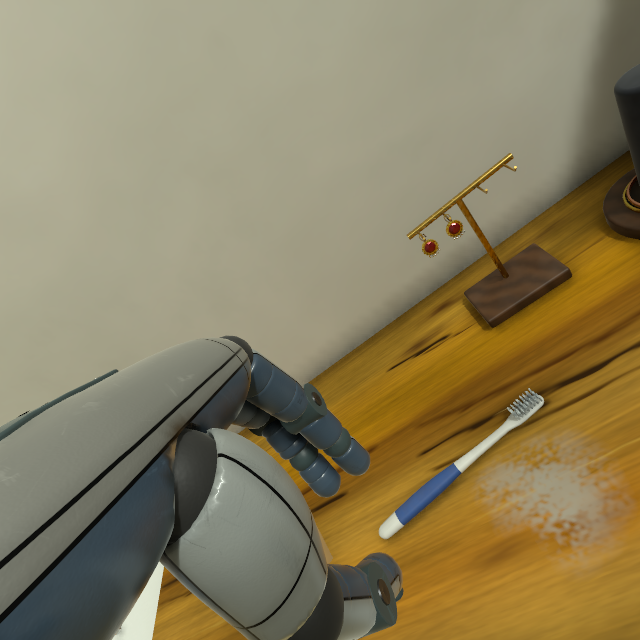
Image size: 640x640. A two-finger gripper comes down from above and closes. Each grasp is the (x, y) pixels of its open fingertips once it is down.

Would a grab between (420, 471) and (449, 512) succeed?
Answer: Yes

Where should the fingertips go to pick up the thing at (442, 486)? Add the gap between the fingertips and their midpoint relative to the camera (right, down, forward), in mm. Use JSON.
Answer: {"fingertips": [[448, 454], [471, 484]], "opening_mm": 34, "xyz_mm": [124, 132, 338]}

